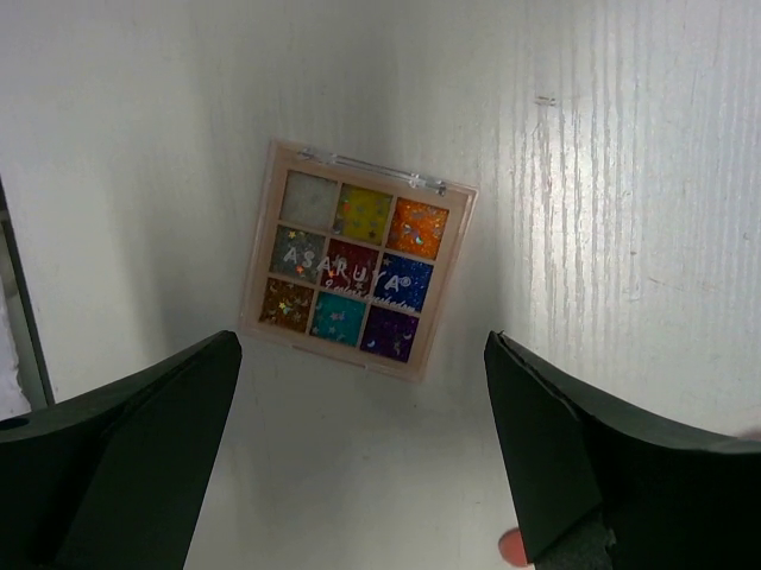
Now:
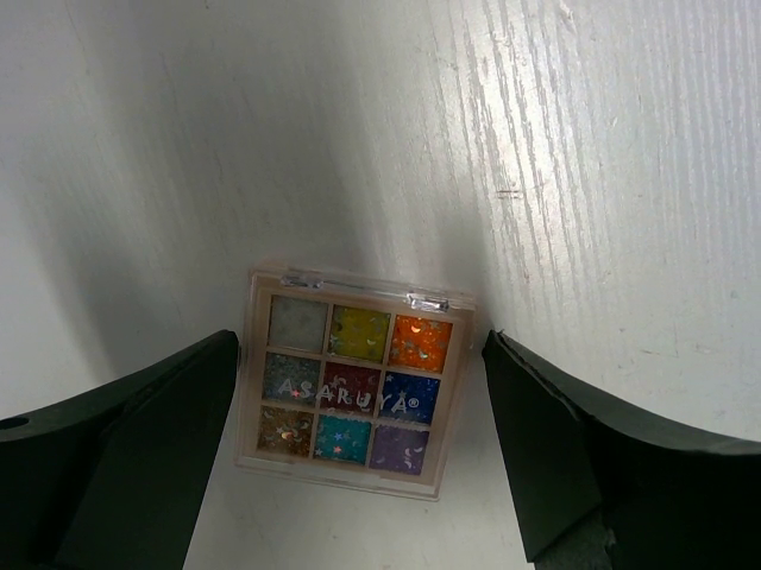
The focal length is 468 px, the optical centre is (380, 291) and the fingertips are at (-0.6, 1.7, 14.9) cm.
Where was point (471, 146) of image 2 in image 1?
[519, 50]
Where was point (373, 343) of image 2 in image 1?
[374, 224]
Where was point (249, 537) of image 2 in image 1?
[248, 404]
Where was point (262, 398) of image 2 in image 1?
[269, 270]
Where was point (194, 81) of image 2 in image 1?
out of view
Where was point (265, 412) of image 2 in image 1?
[271, 286]
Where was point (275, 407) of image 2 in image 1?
[280, 280]
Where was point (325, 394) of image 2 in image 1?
[325, 266]
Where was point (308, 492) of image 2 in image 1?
[303, 363]
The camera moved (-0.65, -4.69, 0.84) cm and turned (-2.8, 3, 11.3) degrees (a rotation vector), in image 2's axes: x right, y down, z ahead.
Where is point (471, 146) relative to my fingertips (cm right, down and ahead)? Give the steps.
Same point in image 1: (519, 50)
Lens distortion: small
Without the rotation = (519, 50) rotated by (2.8, -3, -11.3) degrees = (444, 3)
Parallax in y = 3 - 146 = -143 px
Pixels from centre = 3 - 291 = -288 px
Depth = (focal length * move down - pixels from centre * move ahead) / parallax = (468 * (-4.69) - (-288) * 0.84) / (-143) = (-2194.92 - (-241.92)) / (-143) = -1953 / (-143) = 13.7 cm
Right of the camera = (x - centre x) * depth / focal length = (471 - 380) * 13.7 / 468 = 2.7 cm
Down from the camera = (y - centre y) * depth / focal length = (146 - 291) * 13.7 / 468 = -4.2 cm
From the fingertips = (right, down, depth) - fingertips = (2.7, -4.2, 13.7) - (-0.6, 1.7, 14.9) = (3.3, -5.9, -1.2) cm
Between the fingers? no
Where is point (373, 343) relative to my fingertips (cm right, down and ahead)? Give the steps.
Same point in image 1: (374, 224)
Lens distortion: small
Without the rotation = (374, 224) rotated by (2.8, -3, -11.3) degrees = (334, 205)
Parallax in y = 205 - 343 = -138 px
Pixels from centre = 205 - 291 = -86 px
Depth = (focal length * move down - pixels from centre * move ahead) / parallax = (468 * (-4.69) - (-86) * 0.84) / (-138) = (-2194.92 - (-72.24)) / (-138) = -2122.68 / (-138) = 15.4 cm
Right of the camera = (x - centre x) * depth / focal length = (373 - 380) * 15.4 / 468 = -0.2 cm
Down from the camera = (y - centre y) * depth / focal length = (343 - 291) * 15.4 / 468 = 1.7 cm
From the fingertips = (right, down, depth) - fingertips = (-0.2, 1.7, 15.4) - (-0.6, 1.7, 14.9) = (0.4, 0.0, 0.5) cm
Between the fingers? yes
